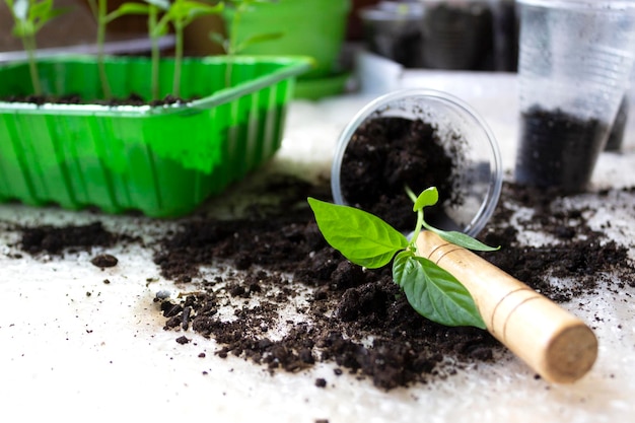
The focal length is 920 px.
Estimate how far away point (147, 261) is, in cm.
41.2
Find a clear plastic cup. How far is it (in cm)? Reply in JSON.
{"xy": [454, 144], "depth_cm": 42.8}
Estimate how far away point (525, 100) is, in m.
0.48
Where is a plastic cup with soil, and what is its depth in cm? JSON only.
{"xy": [418, 160], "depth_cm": 41.3}
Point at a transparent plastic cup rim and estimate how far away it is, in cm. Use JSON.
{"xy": [442, 98], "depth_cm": 39.6}
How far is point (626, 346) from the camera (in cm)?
34.3
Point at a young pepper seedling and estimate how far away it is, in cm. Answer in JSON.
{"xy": [404, 256], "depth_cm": 35.4}
